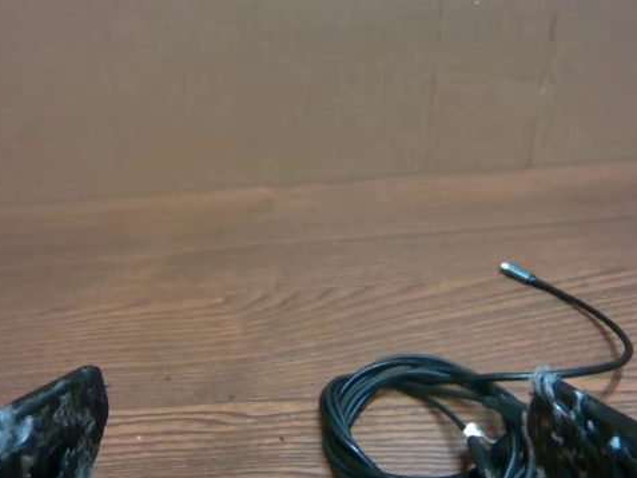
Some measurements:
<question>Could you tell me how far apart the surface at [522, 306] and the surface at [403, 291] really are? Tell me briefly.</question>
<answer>Around 3.9 inches.</answer>
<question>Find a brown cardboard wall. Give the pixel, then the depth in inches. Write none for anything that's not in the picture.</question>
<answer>[294, 91], 21.8 inches</answer>
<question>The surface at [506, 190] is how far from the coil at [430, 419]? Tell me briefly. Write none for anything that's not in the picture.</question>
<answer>About 14.6 inches apart.</answer>
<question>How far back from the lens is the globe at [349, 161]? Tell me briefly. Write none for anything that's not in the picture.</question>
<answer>none</answer>
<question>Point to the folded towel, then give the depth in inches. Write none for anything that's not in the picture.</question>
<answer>none</answer>
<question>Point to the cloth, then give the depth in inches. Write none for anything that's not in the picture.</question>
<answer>none</answer>
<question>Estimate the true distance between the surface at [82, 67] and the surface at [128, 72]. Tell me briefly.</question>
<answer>They're about 2.2 inches apart.</answer>
